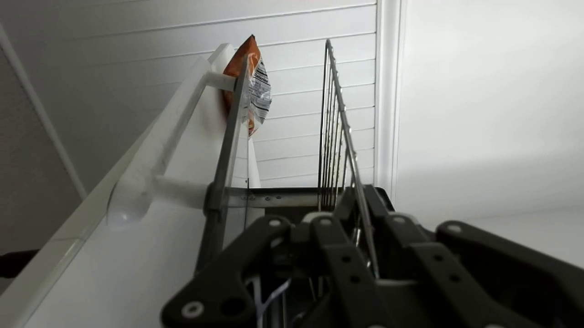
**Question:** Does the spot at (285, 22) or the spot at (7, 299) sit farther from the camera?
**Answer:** spot at (285, 22)

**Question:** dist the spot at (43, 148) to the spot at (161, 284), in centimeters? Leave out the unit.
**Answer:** 123.0

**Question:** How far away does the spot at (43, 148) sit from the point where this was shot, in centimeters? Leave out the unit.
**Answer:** 115.4

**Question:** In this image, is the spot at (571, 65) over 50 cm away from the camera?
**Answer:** Yes

